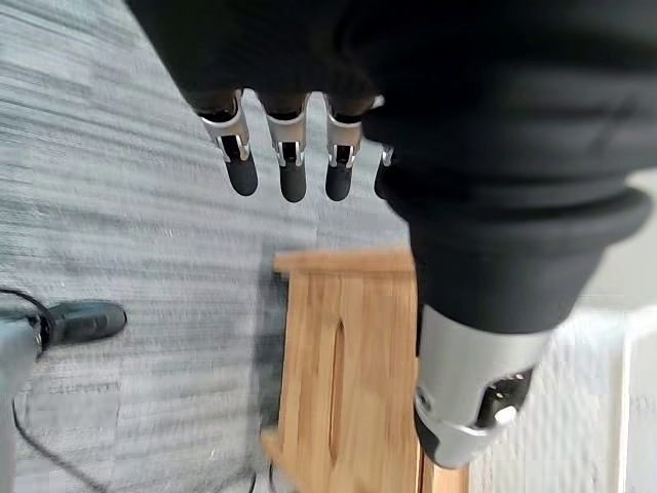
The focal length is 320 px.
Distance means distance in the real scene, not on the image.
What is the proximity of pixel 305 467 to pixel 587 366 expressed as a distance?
1.489 ft

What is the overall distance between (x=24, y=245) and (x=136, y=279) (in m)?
0.152

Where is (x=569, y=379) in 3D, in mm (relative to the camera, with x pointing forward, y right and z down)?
(306, 222, 109)

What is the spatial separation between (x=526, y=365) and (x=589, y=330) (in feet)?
0.992

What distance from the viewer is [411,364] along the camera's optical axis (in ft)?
1.269

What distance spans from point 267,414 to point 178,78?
2.253 ft

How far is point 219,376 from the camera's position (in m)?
0.608

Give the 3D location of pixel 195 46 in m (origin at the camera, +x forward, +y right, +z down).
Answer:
(0.069, -0.030, -0.047)

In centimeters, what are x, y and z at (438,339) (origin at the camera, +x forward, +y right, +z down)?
(7.7, 2.5, 1.8)

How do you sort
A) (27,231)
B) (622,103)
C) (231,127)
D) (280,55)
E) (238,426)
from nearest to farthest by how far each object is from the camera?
(622,103) → (280,55) → (231,127) → (27,231) → (238,426)

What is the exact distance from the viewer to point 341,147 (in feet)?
0.526

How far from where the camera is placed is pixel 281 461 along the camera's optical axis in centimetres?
60.7

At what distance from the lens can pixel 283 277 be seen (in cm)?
68.1

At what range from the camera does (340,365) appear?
0.496 metres

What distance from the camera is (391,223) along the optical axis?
879 millimetres

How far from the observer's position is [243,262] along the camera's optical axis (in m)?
0.635

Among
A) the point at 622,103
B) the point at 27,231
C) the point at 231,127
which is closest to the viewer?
the point at 622,103

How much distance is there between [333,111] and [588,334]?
31.5cm

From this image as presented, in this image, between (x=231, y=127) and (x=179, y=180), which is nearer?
(x=231, y=127)

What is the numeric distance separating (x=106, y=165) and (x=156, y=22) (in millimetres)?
593

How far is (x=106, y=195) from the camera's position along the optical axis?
532 mm

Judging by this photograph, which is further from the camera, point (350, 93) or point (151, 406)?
point (151, 406)

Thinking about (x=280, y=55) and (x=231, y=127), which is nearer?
(x=280, y=55)
